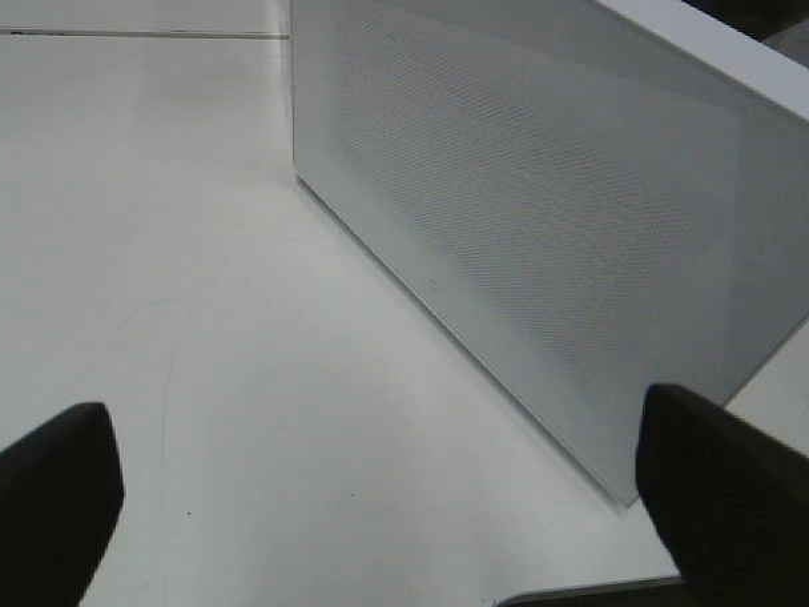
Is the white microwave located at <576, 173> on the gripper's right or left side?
I'm going with right.
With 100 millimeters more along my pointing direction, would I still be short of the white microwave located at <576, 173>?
Yes
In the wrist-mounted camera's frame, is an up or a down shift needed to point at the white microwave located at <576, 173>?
Nudge it up.
